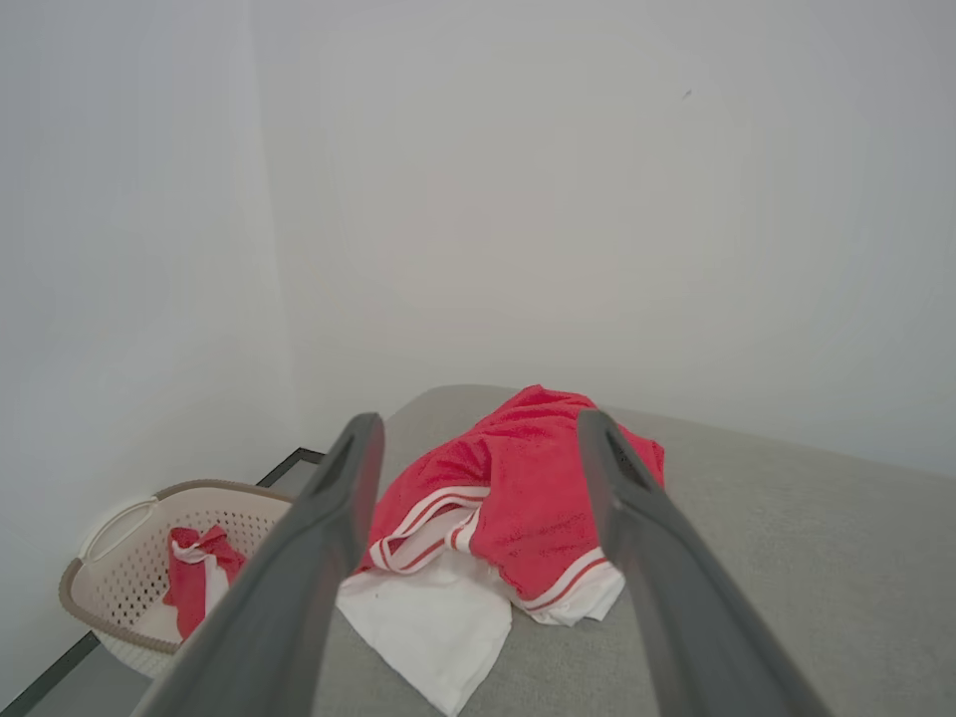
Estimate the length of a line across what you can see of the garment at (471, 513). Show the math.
Actual size ≈ 13.3 cm
Opposite edges: (430, 451), (545, 624)
Apparent size = sqrt((545 - 430)^2 + (624 - 451)^2) = 208 px
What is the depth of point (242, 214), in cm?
73.7
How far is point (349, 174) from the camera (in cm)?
70.4
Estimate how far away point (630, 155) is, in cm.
58.4
